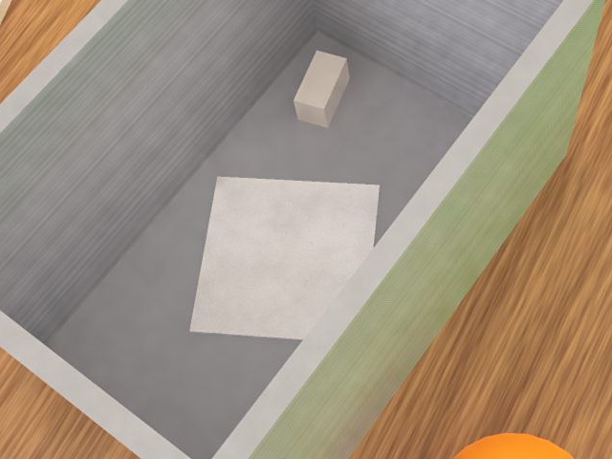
Question: Identify the one closer to the camera: the block at [321, 89] or the point at [404, 319].
Answer: the point at [404, 319]

Question: Identify the one closer to the camera: the point at [523, 173] or the point at [435, 130].
Answer: the point at [523, 173]

Question: I want to know how far the point at [264, 334] is from the camera. Round it. Don't use digits.
Answer: fifty-six centimetres

Question: How far is the tile at [280, 254] from where the picture was taken? Round it. Don't use digits.
Answer: fifty-eight centimetres

Question: Estimate how far from the lens the point at [579, 224] is. Round it. Don't use digits.
Answer: fifty-seven centimetres

